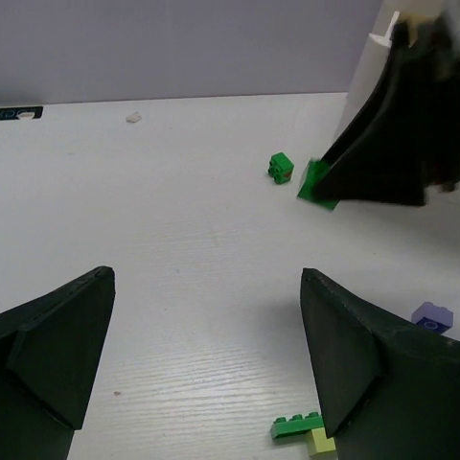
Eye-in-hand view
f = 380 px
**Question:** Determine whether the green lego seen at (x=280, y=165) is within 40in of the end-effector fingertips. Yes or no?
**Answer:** yes

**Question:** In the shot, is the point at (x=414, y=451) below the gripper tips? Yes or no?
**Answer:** yes

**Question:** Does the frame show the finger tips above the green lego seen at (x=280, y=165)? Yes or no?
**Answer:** no

